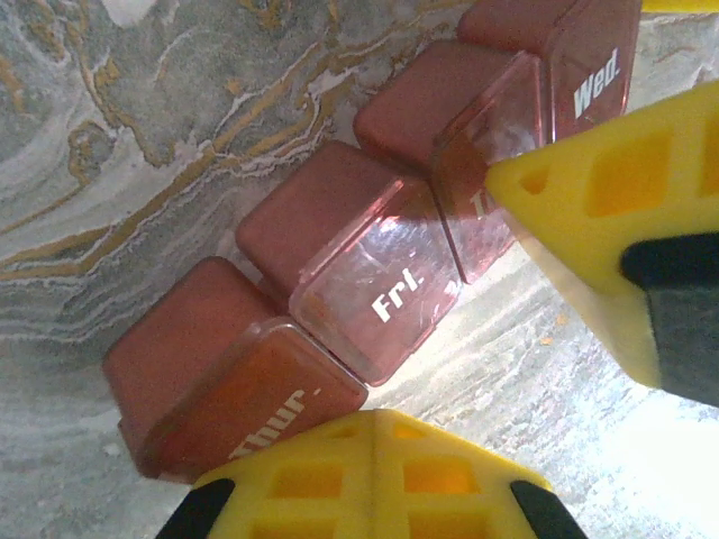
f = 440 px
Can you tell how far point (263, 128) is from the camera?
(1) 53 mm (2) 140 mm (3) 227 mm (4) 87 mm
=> (4)
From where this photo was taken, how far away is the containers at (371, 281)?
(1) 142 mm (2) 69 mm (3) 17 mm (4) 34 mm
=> (2)
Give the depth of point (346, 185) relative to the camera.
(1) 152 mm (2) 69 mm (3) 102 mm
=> (2)
